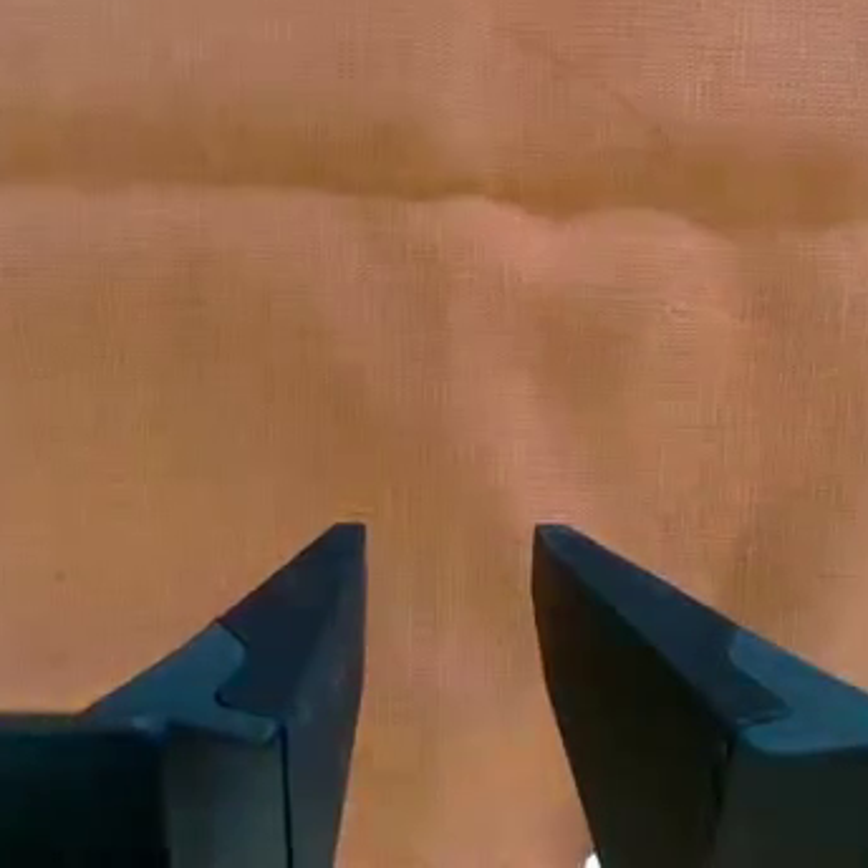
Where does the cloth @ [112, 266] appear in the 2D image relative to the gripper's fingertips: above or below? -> The cloth @ [112, 266] appears above the gripper's fingertips in the 2D image.
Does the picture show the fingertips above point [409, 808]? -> Yes.
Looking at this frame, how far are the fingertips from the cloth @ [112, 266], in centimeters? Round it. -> Distance is 7 centimeters.
